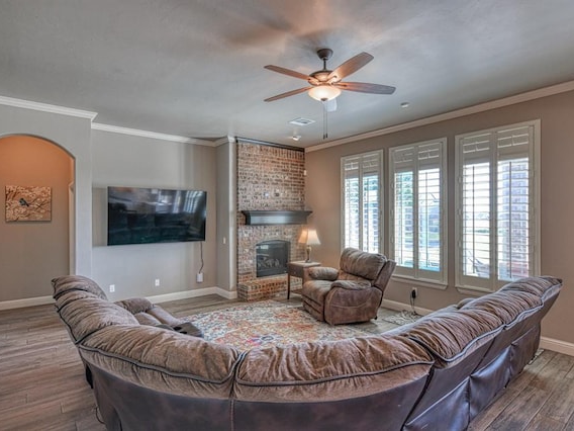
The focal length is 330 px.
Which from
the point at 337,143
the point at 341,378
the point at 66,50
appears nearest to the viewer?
the point at 341,378

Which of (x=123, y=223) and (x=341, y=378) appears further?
(x=123, y=223)

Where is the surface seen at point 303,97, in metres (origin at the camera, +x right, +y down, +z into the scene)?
(0.20, -1.41, 3.92)

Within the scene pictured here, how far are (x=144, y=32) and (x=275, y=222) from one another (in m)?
4.18

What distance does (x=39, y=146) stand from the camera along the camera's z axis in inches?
216

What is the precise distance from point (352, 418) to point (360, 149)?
5.05 metres

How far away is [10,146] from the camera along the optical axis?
524cm

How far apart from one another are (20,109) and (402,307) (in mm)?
5875

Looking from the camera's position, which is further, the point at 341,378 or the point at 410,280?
the point at 410,280

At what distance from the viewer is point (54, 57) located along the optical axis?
288 centimetres

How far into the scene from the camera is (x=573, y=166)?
3542 millimetres

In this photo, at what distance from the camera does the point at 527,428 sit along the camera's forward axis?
90.4 inches

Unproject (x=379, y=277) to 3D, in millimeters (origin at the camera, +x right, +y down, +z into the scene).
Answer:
(1280, 860, 4555)

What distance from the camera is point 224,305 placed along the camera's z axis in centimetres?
549

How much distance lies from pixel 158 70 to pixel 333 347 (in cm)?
302

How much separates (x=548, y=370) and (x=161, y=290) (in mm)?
5338

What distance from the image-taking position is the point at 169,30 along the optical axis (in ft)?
8.15

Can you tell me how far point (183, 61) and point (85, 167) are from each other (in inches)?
95.1

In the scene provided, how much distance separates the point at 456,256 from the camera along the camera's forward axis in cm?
449

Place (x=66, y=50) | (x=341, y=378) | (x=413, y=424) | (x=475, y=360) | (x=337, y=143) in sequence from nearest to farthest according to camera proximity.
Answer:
(x=341, y=378) → (x=413, y=424) → (x=475, y=360) → (x=66, y=50) → (x=337, y=143)

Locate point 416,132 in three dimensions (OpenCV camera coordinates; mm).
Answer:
(1967, -1263, 4989)

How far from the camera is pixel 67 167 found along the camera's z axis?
5.74m

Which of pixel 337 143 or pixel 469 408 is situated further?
pixel 337 143
